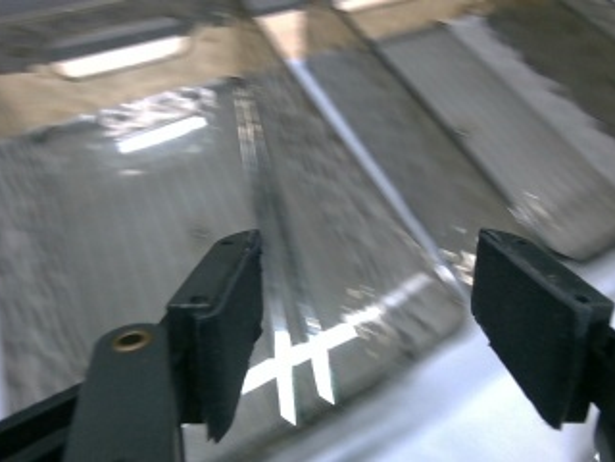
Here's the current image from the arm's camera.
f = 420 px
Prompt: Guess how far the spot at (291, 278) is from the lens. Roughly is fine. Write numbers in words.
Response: Twenty-four centimetres.

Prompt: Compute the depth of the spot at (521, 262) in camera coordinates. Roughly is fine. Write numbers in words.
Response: Eight centimetres.

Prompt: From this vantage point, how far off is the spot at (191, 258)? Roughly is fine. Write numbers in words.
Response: Twenty-five centimetres.

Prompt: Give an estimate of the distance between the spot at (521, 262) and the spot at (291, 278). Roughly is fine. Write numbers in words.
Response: Seventeen centimetres.

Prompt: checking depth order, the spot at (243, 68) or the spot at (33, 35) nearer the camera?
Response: The spot at (33, 35).

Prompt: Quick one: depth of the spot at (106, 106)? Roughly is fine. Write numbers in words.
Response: Thirty-one centimetres.

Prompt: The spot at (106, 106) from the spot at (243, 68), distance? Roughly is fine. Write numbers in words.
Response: Ten centimetres.

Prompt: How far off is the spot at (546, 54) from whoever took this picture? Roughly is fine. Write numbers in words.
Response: Thirty centimetres.

